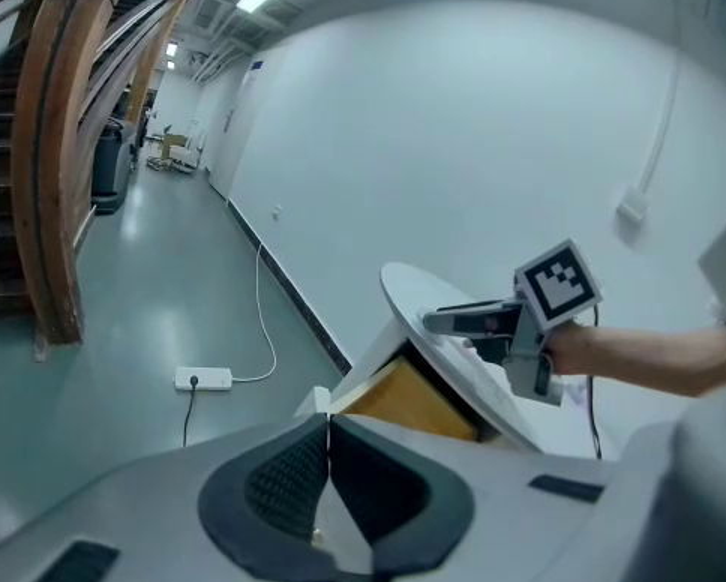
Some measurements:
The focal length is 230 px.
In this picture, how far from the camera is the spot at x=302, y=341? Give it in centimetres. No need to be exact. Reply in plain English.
From where the picture was taken, the spot at x=302, y=341 is about 125 cm away.
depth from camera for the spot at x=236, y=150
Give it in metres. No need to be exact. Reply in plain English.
In this image, the depth of the spot at x=236, y=150 is roughly 2.24 m.
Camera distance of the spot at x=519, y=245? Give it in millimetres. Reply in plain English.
The z-distance from the camera to the spot at x=519, y=245 is 740 mm.
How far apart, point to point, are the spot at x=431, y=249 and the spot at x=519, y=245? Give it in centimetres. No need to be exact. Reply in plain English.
The direct distance between the spot at x=431, y=249 and the spot at x=519, y=245 works out to 34 cm.
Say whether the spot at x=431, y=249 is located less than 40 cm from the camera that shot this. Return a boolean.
false
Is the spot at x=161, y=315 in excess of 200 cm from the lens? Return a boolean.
false
